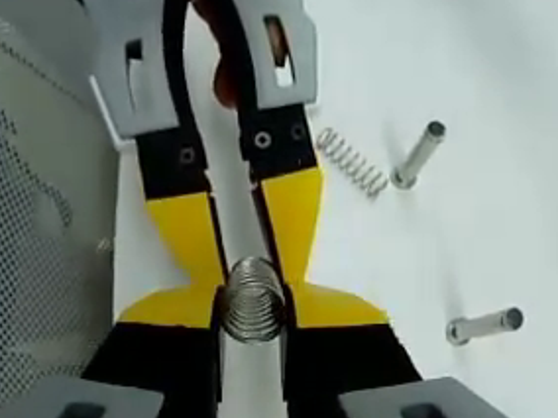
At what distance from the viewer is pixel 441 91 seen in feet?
0.940

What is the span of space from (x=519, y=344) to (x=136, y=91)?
0.251 meters

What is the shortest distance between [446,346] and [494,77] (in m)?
0.212

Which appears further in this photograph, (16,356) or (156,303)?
(16,356)

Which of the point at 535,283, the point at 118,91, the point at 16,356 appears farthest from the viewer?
the point at 535,283

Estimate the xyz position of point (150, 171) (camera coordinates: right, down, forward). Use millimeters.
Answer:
(-42, -11, 131)

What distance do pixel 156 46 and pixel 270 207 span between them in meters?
0.066

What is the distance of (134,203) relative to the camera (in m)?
0.245

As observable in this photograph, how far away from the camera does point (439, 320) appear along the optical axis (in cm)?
22.4

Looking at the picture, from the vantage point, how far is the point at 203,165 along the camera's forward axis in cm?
13.4

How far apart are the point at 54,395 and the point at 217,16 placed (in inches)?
5.71

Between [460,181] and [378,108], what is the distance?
0.251 ft

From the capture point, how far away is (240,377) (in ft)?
0.683

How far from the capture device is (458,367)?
21.3 centimetres

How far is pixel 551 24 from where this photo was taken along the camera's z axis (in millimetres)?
330

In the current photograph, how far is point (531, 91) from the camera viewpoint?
293mm

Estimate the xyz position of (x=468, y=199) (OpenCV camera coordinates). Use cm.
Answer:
(12.4, -0.1, 25.4)

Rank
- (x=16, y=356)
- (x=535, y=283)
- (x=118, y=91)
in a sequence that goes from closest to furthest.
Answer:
(x=118, y=91) → (x=16, y=356) → (x=535, y=283)

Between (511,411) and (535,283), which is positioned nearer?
(511,411)

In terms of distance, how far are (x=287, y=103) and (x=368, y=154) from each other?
0.138m

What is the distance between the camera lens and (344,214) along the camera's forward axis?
24.7 cm

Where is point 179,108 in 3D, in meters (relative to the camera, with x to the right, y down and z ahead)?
(-0.033, -0.033, 0.133)

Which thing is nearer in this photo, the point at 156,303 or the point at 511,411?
the point at 156,303
